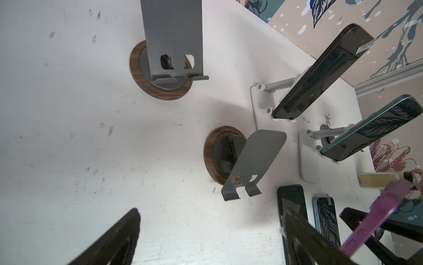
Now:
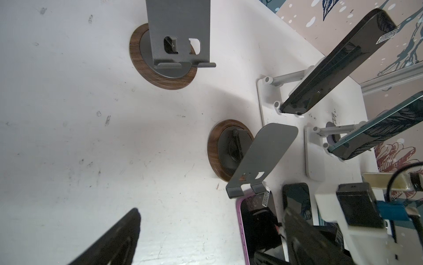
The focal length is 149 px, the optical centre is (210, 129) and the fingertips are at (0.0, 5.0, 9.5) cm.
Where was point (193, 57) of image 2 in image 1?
[188, 71]
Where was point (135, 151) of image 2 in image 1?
[136, 158]
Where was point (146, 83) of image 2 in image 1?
[145, 95]
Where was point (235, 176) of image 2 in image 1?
[230, 179]
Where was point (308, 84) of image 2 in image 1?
[297, 91]
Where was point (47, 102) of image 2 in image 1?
[56, 117]
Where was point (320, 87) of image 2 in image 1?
[311, 92]
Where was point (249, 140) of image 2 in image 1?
[242, 145]
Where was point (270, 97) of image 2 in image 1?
[263, 103]
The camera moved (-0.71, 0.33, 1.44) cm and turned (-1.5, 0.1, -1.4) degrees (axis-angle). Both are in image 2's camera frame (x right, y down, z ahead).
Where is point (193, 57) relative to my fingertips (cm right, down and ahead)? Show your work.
In image 1: (188, 71)
Lens distortion: small
With the camera's turn undone = (188, 71) rotated by (1.5, -0.1, 1.4) degrees = (189, 66)
Disparity in y = 66 - 57 = 9 px, too small to triangulate
Depth ~ 17.1 cm
Right of the camera ~ -2.0 cm
Down from the camera ~ -7.7 cm
From the fingertips = (right, down, depth) - fingertips = (-2.0, -7.7, 17.1) - (0.0, 5.0, 9.5) = (-2.0, -12.7, 7.6) cm
If I closed now, would that point be between the fingertips? no
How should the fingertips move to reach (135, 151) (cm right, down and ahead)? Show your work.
In image 1: (136, 158)
Lens distortion: small
With the camera's turn undone = (136, 158) rotated by (1.5, -0.1, 1.4) degrees = (135, 152)
Disparity in y = 152 - 151 = 1 px, too small to triangulate
Depth ~ 17.2 cm
Right of the camera ~ -8.7 cm
Down from the camera ~ 2.3 cm
From the fingertips = (right, down, depth) - fingertips = (-8.7, 2.3, 17.2) - (0.0, 5.0, 9.5) = (-8.7, -2.7, 7.7) cm
If I closed now, would that point be between the fingertips? no
